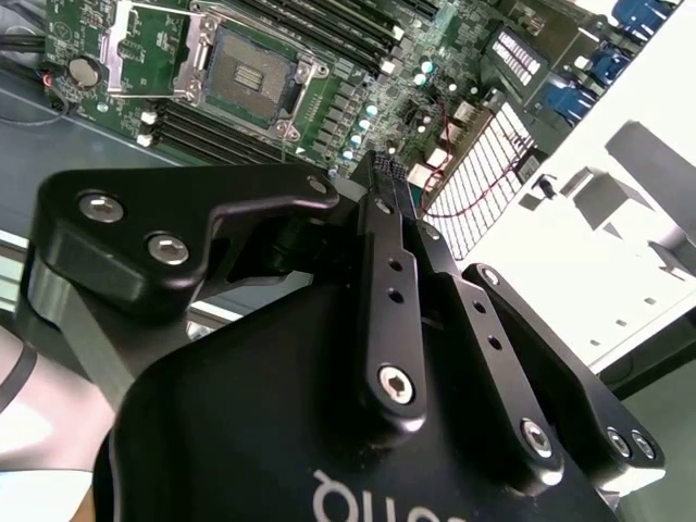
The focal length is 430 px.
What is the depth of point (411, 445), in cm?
7.1
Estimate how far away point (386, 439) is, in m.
0.066
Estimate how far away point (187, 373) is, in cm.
6.3
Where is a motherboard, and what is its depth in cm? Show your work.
Pixel: (318, 82)
Opposite edges: (57, 88), (475, 88)
Size in the image = 475 - 57 = 418 px
Physical size: about 31.9 cm
Distance from the camera = focal length * physical size / size in the image = 430 * 31.9 / 418 = 32.8 cm
